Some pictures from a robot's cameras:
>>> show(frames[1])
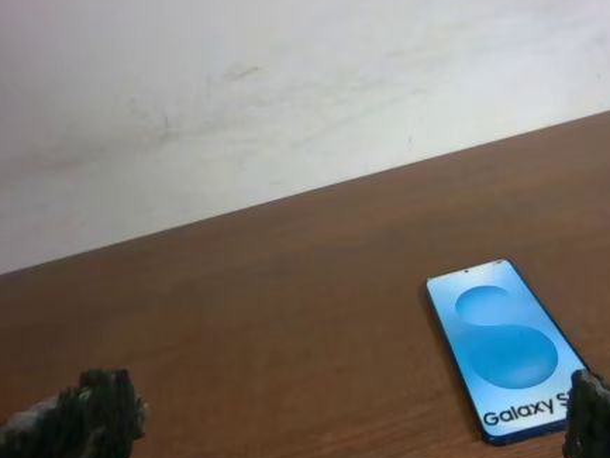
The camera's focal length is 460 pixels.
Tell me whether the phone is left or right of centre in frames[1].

right

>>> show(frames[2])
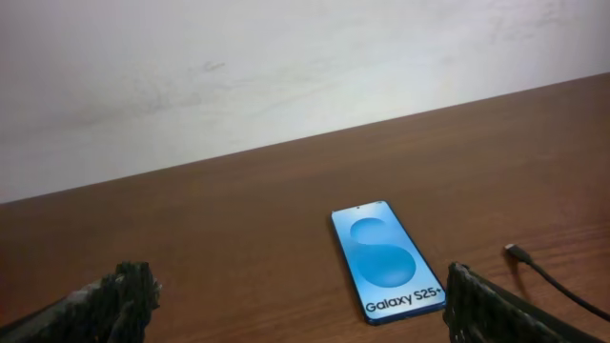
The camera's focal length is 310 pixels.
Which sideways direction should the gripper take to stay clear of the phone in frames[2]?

left

